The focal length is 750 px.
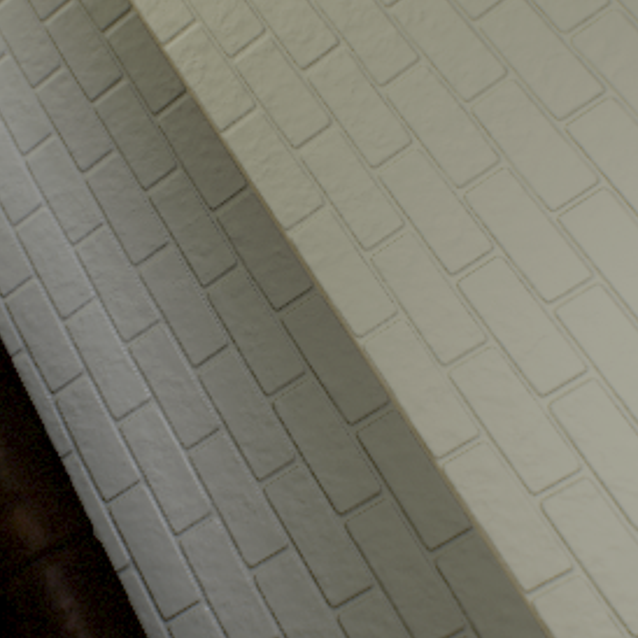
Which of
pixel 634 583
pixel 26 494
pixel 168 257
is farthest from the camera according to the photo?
pixel 168 257

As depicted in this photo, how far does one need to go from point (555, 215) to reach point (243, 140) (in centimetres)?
60

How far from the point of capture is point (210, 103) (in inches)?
59.2

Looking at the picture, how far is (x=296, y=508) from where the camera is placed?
1.39 metres

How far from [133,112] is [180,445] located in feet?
2.32

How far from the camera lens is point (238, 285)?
1455 millimetres

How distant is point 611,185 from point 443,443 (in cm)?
52

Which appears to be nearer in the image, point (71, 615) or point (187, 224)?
point (71, 615)

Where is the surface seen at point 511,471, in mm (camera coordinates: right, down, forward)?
(310, 253, 1330)

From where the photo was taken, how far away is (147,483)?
4.77 feet

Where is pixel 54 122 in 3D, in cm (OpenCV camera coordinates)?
(-59, -44, 157)

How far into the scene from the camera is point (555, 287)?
1.34 meters

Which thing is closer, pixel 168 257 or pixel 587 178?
pixel 587 178

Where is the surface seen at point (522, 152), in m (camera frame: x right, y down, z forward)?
(0.35, -0.30, 1.37)

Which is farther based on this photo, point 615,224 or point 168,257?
point 168,257

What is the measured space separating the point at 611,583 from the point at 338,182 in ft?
2.66

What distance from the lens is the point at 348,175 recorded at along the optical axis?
143 centimetres

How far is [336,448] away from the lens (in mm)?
1390

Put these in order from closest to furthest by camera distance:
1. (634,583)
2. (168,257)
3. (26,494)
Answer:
1. (634,583)
2. (26,494)
3. (168,257)

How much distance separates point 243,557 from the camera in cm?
141

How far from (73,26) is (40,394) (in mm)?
825

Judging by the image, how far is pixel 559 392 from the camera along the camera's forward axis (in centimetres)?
133

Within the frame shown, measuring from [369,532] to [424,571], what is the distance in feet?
0.36
